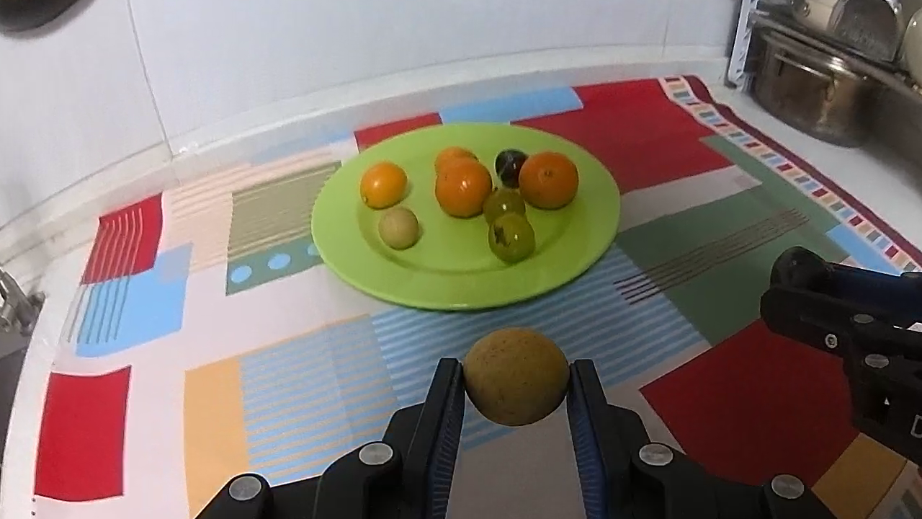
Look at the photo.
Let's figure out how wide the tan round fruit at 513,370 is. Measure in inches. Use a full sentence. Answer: In reality, the tan round fruit at 513,370 is 1.0 inches wide.
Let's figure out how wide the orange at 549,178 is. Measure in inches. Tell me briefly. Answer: In reality, the orange at 549,178 is 1.6 inches wide.
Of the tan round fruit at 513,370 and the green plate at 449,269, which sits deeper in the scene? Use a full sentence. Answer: Of the tan round fruit at 513,370 and the green plate at 449,269, the more remote from the camera is the green plate.
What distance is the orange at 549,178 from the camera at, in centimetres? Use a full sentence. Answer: In this image, the depth of the orange at 549,178 is roughly 29.4 centimetres.
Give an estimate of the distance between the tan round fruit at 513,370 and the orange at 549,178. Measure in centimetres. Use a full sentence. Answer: A string stretched from the tan round fruit at 513,370 to the orange at 549,178 would measure 20.7 centimetres.
